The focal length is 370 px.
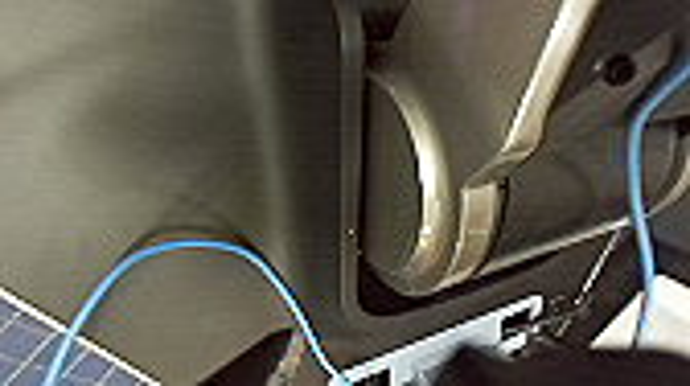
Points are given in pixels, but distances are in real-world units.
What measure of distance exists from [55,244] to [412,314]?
20.1cm

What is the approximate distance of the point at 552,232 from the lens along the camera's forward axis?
0.166m

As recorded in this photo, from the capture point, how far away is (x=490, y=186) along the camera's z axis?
14.2 centimetres

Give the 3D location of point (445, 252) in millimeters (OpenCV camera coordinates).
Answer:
(44, 21, 154)

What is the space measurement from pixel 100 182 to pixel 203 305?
8.3 cm

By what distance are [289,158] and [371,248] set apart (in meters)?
0.064

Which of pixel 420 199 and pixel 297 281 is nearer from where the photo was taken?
pixel 420 199

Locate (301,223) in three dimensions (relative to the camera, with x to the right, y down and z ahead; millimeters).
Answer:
(-21, 11, 206)

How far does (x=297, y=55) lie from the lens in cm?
17.0

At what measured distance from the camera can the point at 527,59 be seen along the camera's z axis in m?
0.110

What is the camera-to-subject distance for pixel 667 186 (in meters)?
0.191

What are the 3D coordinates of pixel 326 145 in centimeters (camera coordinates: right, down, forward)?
(-0.6, -2.8, 17.6)

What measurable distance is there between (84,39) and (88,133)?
0.125 feet

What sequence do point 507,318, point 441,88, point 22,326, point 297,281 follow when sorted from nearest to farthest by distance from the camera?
point 441,88 < point 297,281 < point 507,318 < point 22,326

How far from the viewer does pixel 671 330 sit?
692 millimetres

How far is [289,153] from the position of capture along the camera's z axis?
0.628ft

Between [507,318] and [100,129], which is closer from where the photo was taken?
[100,129]

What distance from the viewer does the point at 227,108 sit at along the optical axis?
0.179m

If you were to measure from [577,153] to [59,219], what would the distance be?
0.740ft

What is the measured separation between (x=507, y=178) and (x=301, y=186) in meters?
0.100

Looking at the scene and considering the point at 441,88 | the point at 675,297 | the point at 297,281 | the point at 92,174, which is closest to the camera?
the point at 441,88

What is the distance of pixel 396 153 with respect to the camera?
0.159m
